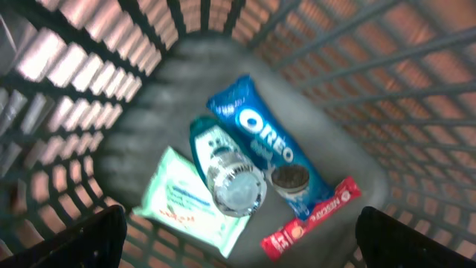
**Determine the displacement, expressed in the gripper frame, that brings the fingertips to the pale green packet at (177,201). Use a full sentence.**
The hand-frame displacement from the fingertips to the pale green packet at (177,201) is 7.0 cm left, 11.6 cm down and 14.1 cm forward.

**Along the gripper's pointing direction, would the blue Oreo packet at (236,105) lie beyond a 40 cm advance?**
No

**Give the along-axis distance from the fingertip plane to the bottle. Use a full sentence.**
Ignoring sideways offset, the bottle is ahead of the fingertips along the gripper's pointing direction by 3.8 cm.

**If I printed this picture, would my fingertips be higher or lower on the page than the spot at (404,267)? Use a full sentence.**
The fingertips are higher in the picture.

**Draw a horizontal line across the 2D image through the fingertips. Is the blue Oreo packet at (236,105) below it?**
No.

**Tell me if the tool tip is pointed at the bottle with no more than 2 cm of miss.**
Yes

